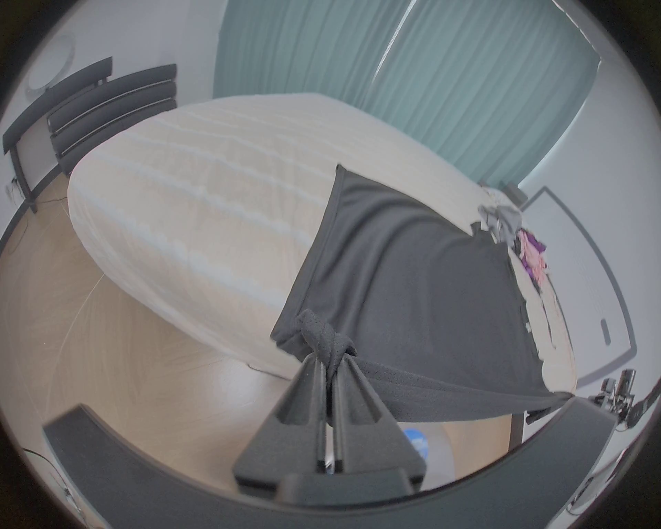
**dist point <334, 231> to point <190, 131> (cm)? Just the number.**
36.0

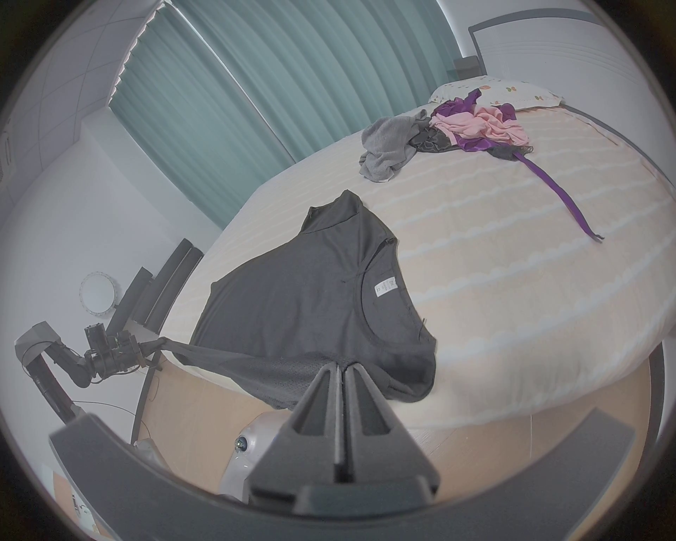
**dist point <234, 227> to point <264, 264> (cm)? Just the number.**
69.2

